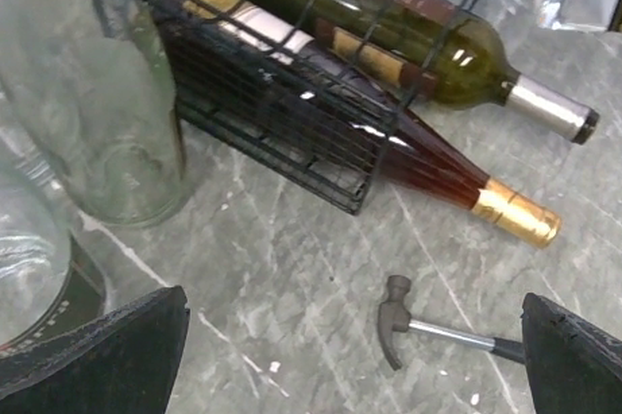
Which one, the gold cap seen at (502, 205) or the green bottle seen at (367, 0), is not the leftmost of the two? The gold cap.
If the photo were rotated 180 degrees, would the gold cap seen at (502, 205) be to the left or right of the green bottle seen at (367, 0)? Left.
